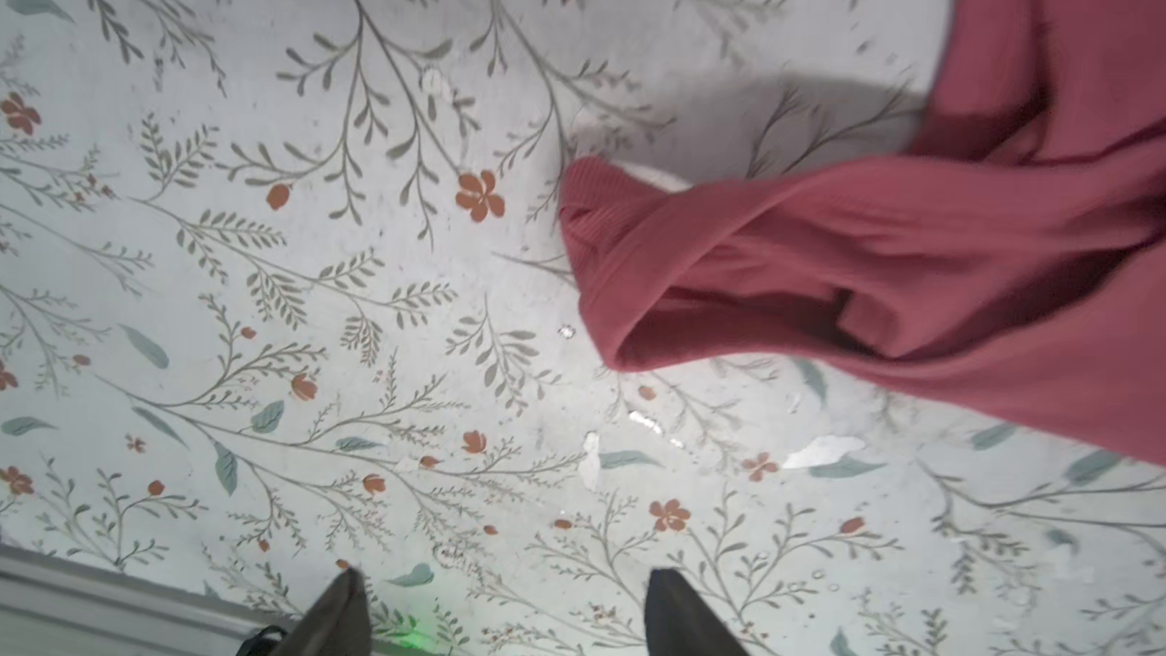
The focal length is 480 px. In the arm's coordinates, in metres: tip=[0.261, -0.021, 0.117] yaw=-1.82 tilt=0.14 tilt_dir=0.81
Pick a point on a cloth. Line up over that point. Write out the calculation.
Cloth: pixel (1011, 271)
Where the gripper would land: (547, 340)
Offset right in the image ≈ 0.157 m
Offset up in the image ≈ 0.037 m
Image right, in the arm's axes = (cos(yaw), sin(yaw)) = (cos(-1.82), sin(-1.82)) = (-0.247, -0.969)
Image up, in the arm's axes = (-sin(yaw), cos(yaw)) = (0.969, -0.247)
Move = offset right × image right + offset up × image up = 0.157 × (-0.247, -0.969) + 0.037 × (0.969, -0.247) = (-0.003, -0.161) m
Goal = tip + move = (0.261, -0.021) + (-0.003, -0.161) = (0.258, -0.182) m
Distance to move = √((-0.003)² + (-0.161)²) = 0.161 m
Lined up to begin with (within 0.02 m)? 0.161 ≥ 0.02, so no
